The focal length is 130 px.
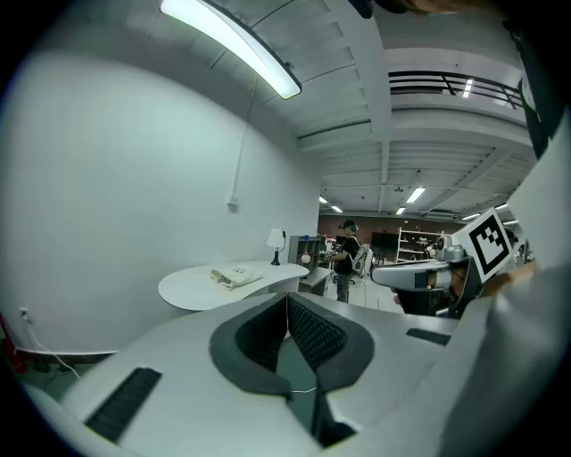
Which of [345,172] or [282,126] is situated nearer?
[282,126]

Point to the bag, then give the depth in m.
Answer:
(234, 276), 0.767 m

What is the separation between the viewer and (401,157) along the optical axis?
5.728ft

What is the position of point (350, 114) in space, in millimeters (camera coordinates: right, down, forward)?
(794, -1393, 1256)

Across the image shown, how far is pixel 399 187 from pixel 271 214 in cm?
287.1

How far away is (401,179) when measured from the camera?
7.801 ft

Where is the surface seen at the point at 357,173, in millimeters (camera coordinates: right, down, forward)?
(1645, -1253, 2729)

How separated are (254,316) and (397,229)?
20.993ft

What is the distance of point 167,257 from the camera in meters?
0.749

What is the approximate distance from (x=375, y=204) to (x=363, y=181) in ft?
6.824

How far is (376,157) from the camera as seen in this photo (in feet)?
6.560

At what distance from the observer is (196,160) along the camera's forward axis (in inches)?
33.64

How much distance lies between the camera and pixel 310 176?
229.7 cm

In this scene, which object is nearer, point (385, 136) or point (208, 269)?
point (208, 269)

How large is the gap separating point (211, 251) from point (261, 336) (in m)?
1.131

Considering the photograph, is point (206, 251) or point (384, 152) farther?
point (384, 152)

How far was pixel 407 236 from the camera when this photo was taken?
4.371 metres

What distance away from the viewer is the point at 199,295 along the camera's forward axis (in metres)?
0.556
